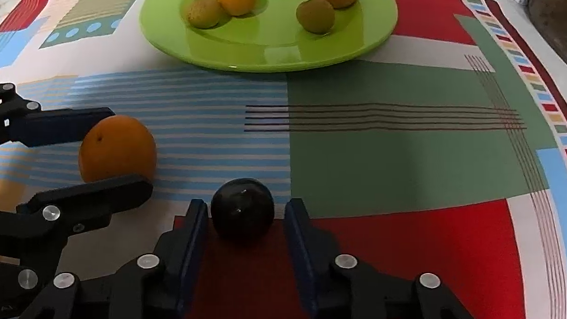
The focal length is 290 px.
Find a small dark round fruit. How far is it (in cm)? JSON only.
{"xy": [241, 212], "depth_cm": 10.9}
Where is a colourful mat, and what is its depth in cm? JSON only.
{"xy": [405, 135], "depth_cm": 14.9}
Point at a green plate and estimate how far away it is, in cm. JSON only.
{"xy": [269, 47], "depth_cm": 19.3}
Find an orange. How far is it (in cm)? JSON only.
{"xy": [118, 148], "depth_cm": 12.0}
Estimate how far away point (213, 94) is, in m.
0.180
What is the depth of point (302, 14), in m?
0.195
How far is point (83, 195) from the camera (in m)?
0.099
